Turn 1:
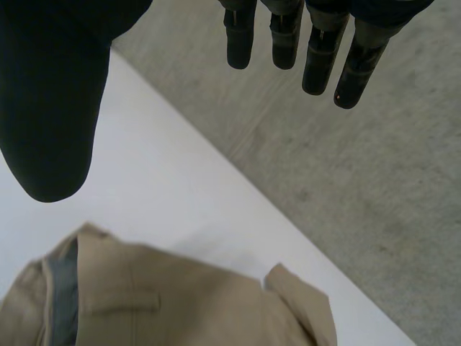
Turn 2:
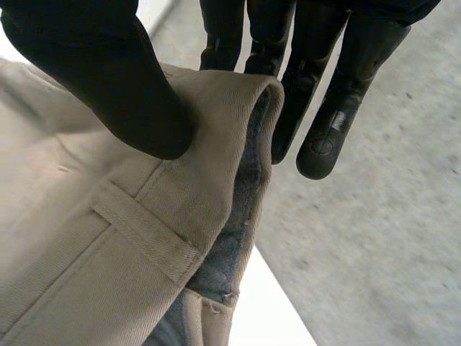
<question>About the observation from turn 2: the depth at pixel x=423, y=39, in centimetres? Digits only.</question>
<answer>49.6</answer>
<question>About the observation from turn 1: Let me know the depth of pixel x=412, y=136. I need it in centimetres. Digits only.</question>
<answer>56.6</answer>
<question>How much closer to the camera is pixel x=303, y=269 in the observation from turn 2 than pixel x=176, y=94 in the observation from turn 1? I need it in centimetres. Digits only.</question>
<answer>23.3</answer>
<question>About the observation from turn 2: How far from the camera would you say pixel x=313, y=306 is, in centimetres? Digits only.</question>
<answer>58.2</answer>
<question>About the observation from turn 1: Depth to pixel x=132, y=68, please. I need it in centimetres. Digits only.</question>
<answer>88.0</answer>
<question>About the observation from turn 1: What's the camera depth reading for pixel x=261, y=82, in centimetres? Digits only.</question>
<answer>70.2</answer>
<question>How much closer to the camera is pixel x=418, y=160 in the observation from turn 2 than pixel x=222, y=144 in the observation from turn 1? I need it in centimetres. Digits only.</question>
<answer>28.5</answer>
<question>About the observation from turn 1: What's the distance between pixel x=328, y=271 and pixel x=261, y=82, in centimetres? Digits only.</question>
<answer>47.4</answer>
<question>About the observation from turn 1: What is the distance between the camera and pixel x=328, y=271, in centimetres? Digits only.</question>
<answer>63.7</answer>
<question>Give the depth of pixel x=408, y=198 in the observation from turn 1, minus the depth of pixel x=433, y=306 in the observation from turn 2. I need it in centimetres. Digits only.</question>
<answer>11.0</answer>
